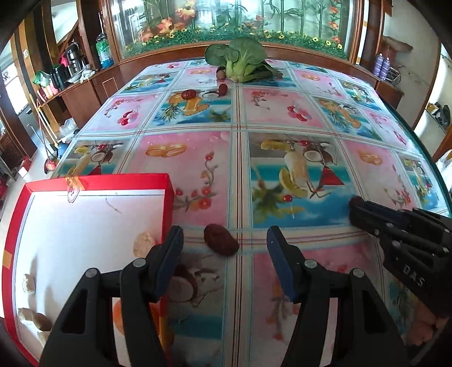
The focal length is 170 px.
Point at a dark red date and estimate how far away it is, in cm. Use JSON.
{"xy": [221, 240], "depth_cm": 12.4}
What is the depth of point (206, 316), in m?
0.100
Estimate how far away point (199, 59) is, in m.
0.431
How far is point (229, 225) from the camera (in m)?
0.144
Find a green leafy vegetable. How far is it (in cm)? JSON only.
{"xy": [240, 61], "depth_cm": 28.0}
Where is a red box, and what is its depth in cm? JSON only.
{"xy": [99, 182], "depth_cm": 14.4}
